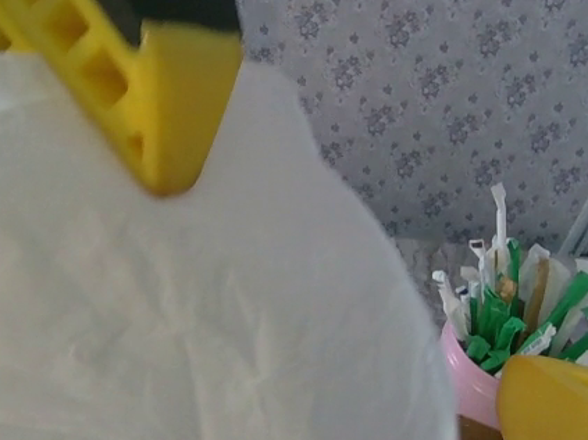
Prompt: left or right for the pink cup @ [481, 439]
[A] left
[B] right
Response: B

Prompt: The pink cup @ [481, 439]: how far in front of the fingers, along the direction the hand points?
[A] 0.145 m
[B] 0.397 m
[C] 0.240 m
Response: C

